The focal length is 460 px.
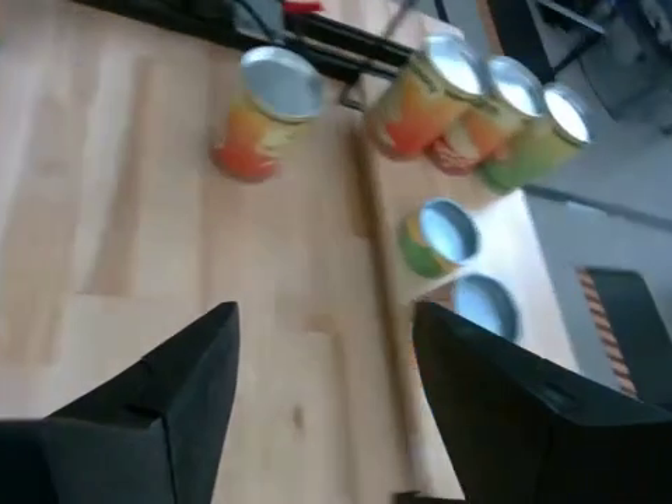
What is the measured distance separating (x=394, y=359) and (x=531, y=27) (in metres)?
3.08

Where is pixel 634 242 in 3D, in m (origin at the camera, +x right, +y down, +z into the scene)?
(1.470, -0.045, 2.385)

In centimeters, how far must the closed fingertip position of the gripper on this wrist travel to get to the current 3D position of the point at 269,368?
25.7

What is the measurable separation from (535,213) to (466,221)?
183.5 cm

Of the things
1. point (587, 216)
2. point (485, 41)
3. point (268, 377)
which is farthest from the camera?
point (485, 41)

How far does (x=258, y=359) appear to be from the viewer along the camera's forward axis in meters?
0.35

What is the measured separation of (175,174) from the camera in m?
0.38

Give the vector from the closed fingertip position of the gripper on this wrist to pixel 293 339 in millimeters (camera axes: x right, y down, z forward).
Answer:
(-36, 53, 261)

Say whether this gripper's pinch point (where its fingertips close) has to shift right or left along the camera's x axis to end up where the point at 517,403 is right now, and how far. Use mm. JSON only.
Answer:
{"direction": "right", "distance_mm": 26}

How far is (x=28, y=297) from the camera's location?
0.28 m

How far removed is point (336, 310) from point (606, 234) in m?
2.29

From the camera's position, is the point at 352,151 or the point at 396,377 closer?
the point at 396,377

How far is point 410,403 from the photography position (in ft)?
1.18

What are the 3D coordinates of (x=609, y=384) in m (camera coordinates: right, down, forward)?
(1.034, 0.503, 1.826)

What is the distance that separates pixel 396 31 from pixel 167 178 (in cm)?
40.9

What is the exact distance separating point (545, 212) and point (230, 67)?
77.08 inches

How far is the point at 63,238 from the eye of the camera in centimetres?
31.1

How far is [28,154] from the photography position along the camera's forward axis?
1.052ft

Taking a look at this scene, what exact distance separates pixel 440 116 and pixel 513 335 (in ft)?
0.62

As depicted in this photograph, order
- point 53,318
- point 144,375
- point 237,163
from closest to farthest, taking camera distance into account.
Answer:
1. point 144,375
2. point 53,318
3. point 237,163

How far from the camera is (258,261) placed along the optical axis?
382 millimetres

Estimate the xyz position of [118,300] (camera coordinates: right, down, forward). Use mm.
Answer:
(-156, 35, 313)

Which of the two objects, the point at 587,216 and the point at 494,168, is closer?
the point at 494,168

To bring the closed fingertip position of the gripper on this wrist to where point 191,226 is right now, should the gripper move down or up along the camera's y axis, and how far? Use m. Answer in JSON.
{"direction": "up", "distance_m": 0.039}

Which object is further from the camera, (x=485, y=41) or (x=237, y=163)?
(x=485, y=41)

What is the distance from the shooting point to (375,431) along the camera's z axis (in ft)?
1.23

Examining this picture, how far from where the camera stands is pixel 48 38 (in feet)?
1.21
